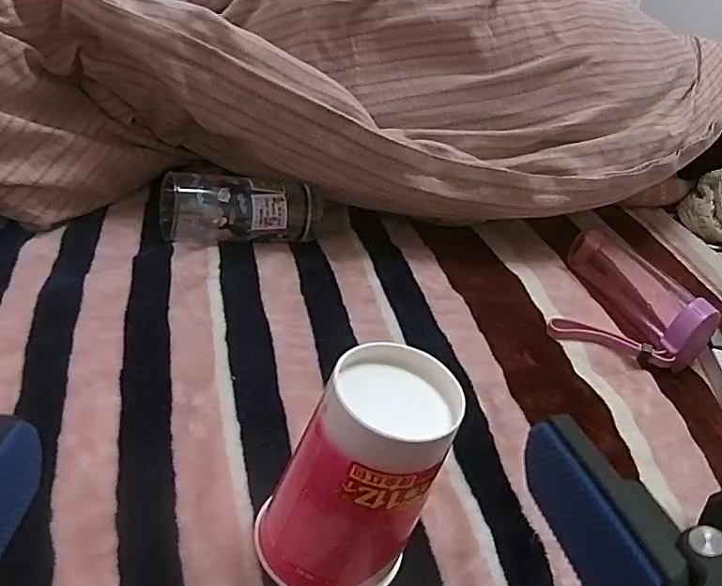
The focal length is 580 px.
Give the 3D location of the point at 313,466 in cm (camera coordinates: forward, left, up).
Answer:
(23.7, 1.9, -7.4)

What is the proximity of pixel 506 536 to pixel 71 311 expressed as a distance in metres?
0.337

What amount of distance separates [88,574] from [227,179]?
1.192 feet

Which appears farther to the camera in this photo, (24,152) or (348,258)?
(348,258)

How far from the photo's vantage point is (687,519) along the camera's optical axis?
352mm

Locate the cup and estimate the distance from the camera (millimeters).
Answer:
(361, 471), 223 millimeters

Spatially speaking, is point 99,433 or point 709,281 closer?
point 99,433

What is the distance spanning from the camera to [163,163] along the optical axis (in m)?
0.559

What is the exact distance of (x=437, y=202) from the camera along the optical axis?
53.1 cm

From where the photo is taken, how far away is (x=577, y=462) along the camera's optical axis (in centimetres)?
10.0

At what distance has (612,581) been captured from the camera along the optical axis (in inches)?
3.16

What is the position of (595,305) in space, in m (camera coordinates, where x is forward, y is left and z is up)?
(0.545, -0.236, -0.016)

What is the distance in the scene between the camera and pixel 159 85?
0.480 m

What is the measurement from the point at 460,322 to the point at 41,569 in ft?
1.189

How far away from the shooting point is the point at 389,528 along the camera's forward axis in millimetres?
244

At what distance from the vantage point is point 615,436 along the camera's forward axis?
40.0cm

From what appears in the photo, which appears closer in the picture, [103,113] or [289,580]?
[289,580]

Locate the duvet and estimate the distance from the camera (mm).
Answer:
(379, 47), 564 mm

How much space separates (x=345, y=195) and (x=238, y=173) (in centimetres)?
12.7
